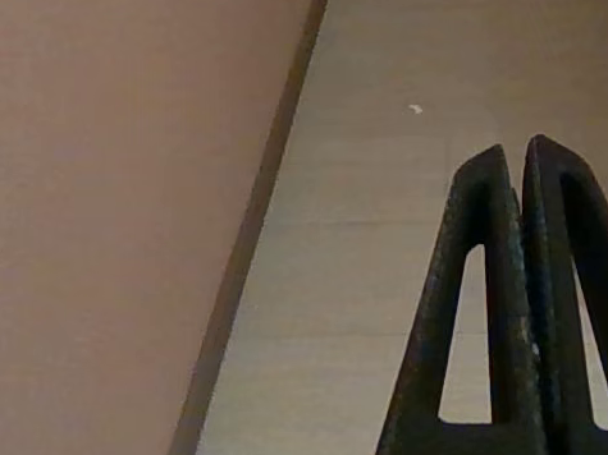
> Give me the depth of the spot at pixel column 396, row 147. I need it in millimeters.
1212 mm
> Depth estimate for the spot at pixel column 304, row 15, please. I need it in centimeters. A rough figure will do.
138 cm
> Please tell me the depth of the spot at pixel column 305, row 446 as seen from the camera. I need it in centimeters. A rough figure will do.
91 cm
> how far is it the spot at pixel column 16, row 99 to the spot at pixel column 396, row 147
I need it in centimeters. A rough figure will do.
65 cm
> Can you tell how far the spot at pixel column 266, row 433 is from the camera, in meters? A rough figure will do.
0.94 m
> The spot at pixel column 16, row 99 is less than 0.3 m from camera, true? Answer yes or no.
no
